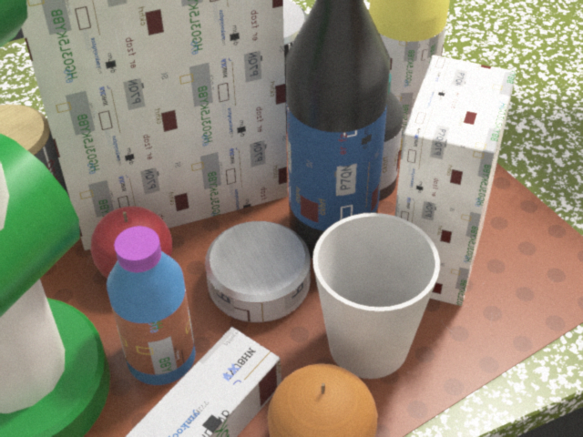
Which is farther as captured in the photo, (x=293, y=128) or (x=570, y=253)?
(x=570, y=253)

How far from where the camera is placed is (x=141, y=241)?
0.616m

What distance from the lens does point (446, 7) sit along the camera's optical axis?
76.9cm

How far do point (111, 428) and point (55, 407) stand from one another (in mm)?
49

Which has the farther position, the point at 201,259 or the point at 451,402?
the point at 201,259

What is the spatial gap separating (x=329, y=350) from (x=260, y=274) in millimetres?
81

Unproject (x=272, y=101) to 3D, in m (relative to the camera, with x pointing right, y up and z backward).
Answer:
(-0.015, 0.095, -0.739)

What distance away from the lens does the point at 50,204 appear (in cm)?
55.7

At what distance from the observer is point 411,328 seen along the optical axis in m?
0.653

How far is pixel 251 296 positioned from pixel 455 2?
1.605ft

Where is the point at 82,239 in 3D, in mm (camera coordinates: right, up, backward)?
(-178, -18, -778)

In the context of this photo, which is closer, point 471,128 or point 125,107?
point 471,128

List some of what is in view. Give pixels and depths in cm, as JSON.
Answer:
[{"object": "can", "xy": [258, 271], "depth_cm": 72.6}, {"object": "bottle", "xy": [150, 309], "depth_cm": 62.8}]

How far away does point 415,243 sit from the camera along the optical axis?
66.7cm

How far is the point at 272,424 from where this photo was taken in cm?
62.1

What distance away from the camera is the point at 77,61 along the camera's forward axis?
648mm

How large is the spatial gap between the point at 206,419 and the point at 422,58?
36.1 cm

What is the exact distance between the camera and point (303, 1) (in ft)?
3.388
